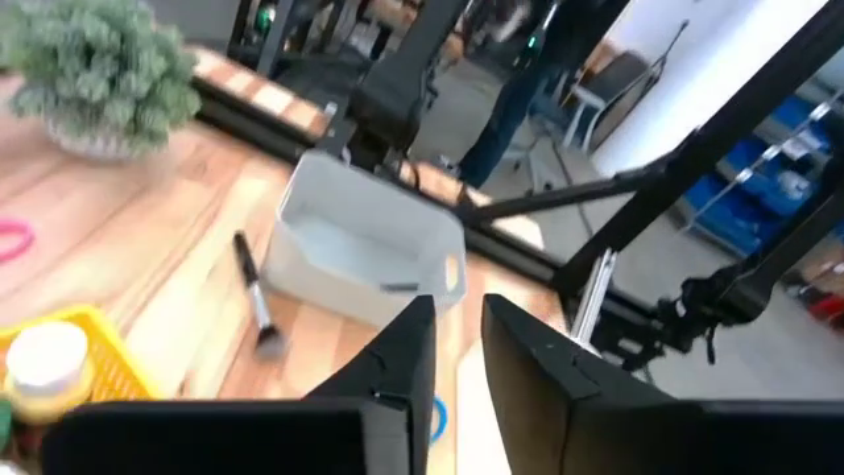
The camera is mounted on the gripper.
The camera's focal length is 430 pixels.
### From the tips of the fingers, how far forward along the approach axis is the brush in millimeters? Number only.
218

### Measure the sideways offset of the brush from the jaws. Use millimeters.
143 to the left

